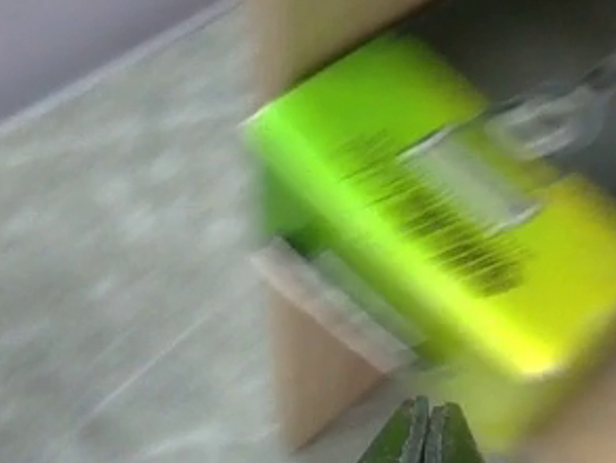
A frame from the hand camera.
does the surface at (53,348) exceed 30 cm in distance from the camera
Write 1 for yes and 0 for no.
1
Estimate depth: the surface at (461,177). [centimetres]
20.3 cm or so.
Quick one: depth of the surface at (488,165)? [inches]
8.1 in, roughly.
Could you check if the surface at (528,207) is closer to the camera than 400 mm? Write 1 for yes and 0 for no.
1
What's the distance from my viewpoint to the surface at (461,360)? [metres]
Looks like 0.196 m.
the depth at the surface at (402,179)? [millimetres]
202 mm from the camera.
